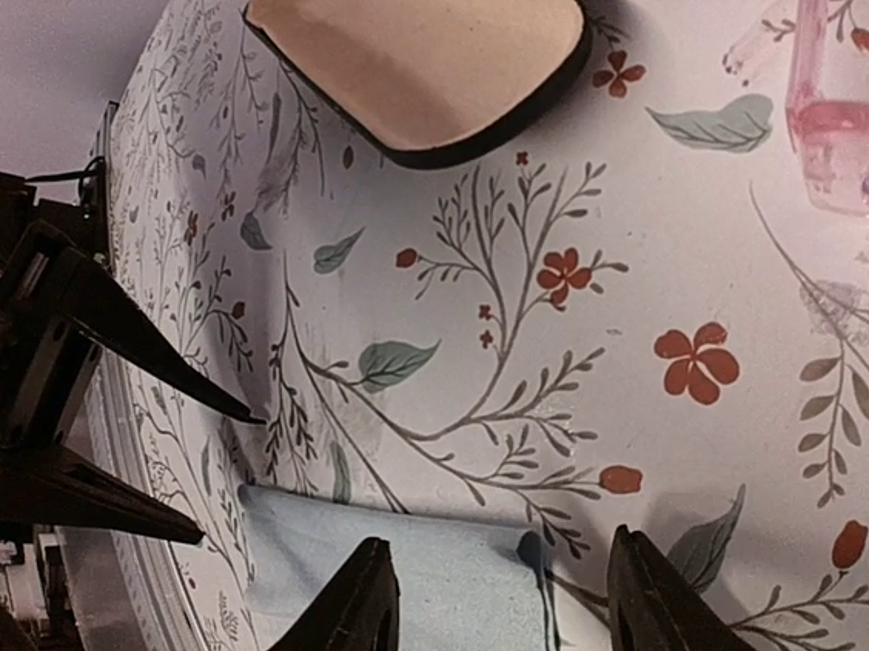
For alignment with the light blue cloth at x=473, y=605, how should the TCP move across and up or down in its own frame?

left 0.7 cm, then down 3.7 cm

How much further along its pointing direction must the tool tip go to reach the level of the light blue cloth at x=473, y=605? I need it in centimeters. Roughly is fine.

1 centimeter

